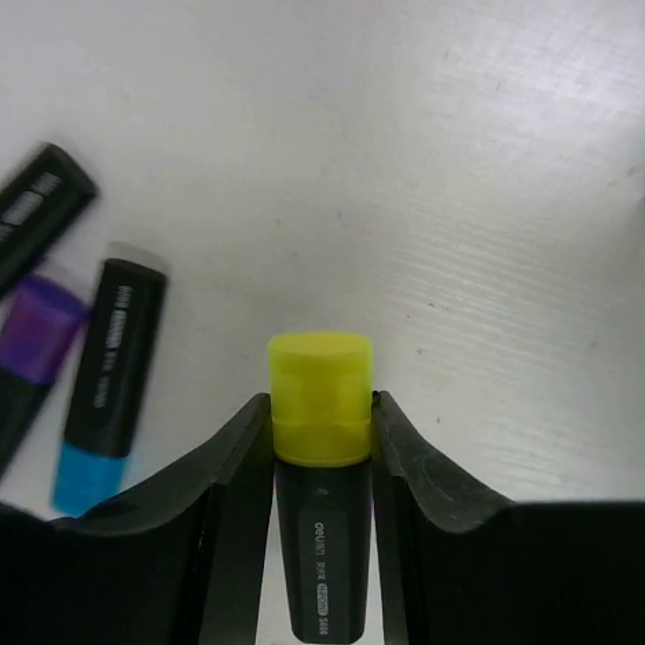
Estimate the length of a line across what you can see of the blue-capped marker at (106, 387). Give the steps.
True size ≈ 2.4 cm
Edges: (76, 380), (143, 396)
Apparent size = √((143 − 76)² + (396 − 380)²) = 69 px
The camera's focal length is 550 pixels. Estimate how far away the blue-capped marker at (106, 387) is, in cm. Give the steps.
Depth = focal length × true size / apparent size = 550 × 2.4 / 69 = 19.1 cm
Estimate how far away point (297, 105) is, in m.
0.18
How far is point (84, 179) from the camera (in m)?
0.18
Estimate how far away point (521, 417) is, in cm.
20.2
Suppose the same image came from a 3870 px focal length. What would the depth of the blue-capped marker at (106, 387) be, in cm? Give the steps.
Depth = focal length × true size / apparent size = 3870 × 2.4 / 69 = 134.6 cm
